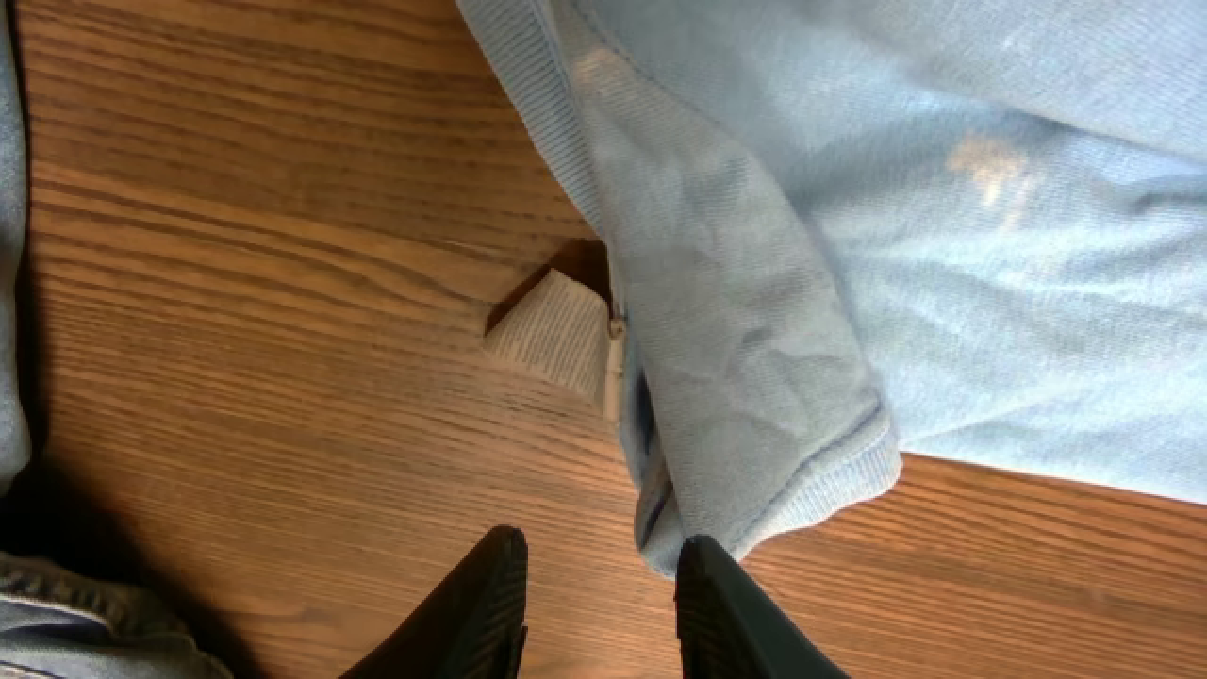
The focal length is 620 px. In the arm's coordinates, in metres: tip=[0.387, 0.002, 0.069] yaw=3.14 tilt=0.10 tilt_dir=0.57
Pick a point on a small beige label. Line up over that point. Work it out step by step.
Small beige label: pixel (551, 336)
Where the gripper would land: (624, 345)
Gap right in the picture ≈ -0.018 m
Gap up in the picture ≈ -0.001 m
Picture right, in the arm's axes = (cos(yaw), sin(yaw)) = (cos(3.14), sin(3.14)) = (-1.000, 0.002)
Picture up, in the arm's axes = (-sin(yaw), cos(yaw)) = (-0.002, -1.000)
Move = gap right * picture right + gap up * picture up = -0.018 * (-1.000, 0.002) + (-0.001) * (-0.002, -1.000) = (0.018, 0.001) m
Goal = tip + move = (0.387, 0.002) + (0.018, 0.001) = (0.405, 0.003) m
Distance to move = sqrt(0.018^2 + 0.001^2) = 0.018 m
Already lined up (within 0.02 m)? 0.018 < 0.02, so yes
